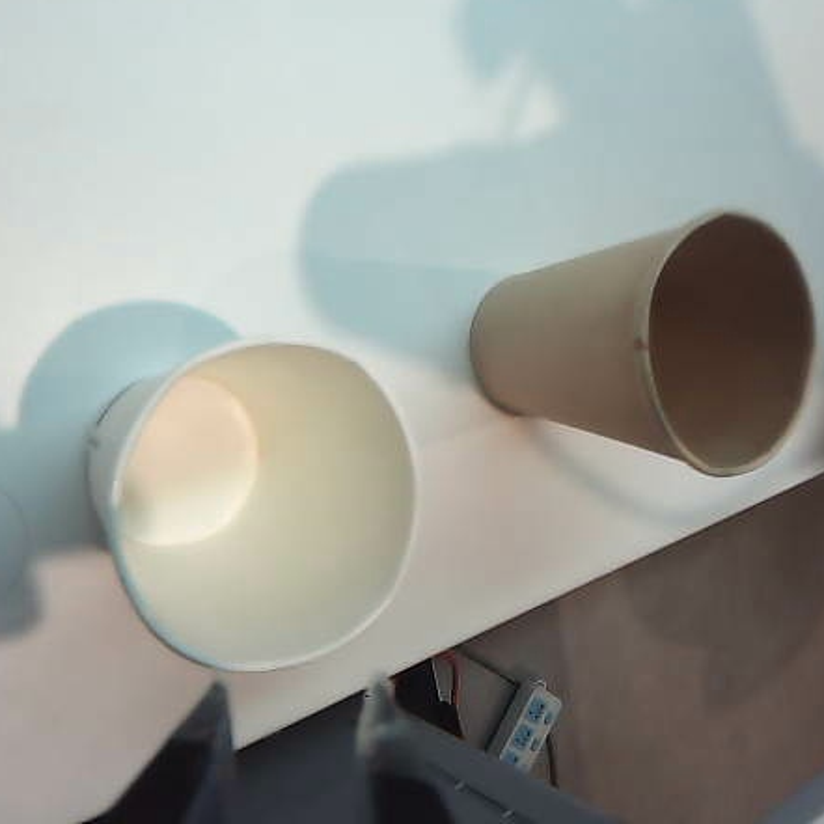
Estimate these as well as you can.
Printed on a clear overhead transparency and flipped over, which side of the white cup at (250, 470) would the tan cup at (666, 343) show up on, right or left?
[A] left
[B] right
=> [A] left
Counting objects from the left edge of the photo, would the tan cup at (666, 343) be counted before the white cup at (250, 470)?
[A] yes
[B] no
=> [B] no
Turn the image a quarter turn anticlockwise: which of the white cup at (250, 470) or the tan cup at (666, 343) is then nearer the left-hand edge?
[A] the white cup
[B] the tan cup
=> [B] the tan cup
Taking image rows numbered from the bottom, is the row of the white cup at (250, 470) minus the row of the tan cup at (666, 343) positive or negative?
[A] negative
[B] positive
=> [A] negative
